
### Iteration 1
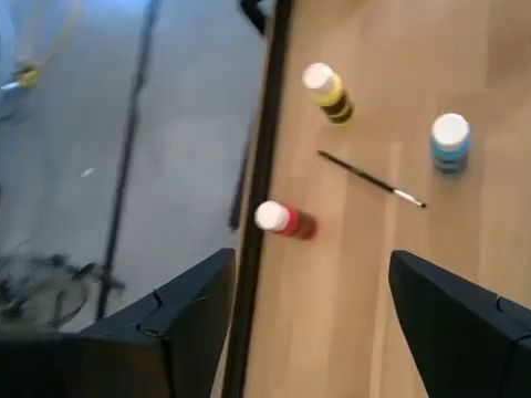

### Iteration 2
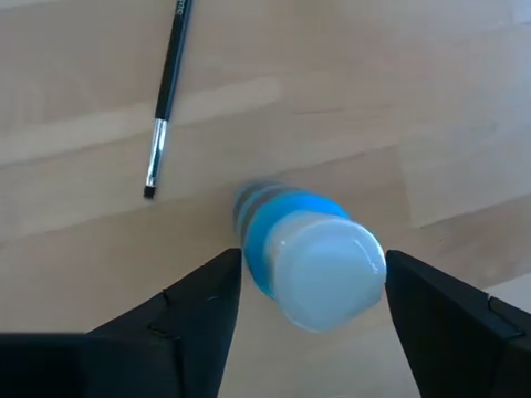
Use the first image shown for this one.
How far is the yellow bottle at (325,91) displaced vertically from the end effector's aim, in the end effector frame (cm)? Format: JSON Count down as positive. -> {"down_cm": -3.8}
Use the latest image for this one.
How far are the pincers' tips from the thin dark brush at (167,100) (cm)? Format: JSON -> {"value_cm": 10.2}
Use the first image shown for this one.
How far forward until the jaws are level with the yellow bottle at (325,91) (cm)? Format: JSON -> {"value_cm": 27.8}
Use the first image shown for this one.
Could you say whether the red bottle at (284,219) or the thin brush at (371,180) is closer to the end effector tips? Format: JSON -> {"value": "red bottle"}
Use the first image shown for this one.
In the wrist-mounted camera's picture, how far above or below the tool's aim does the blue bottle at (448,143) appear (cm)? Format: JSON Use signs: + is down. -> {"down_cm": -0.2}
